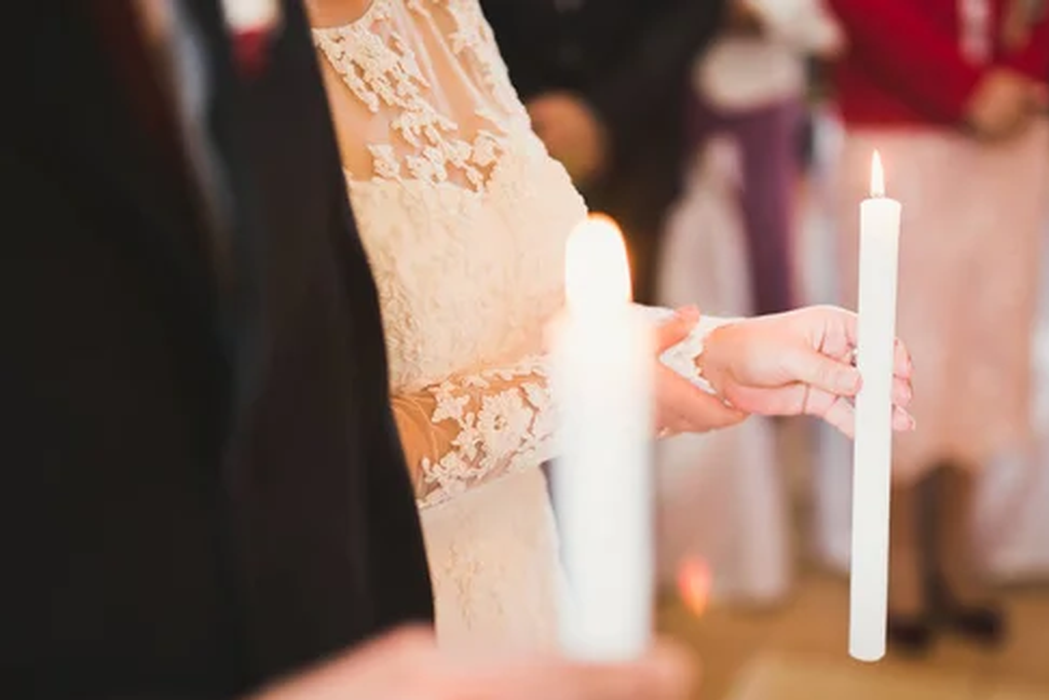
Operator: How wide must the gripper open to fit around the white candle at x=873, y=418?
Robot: It's about 1.9 centimetres across.
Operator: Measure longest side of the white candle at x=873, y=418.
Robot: 28.0 centimetres.
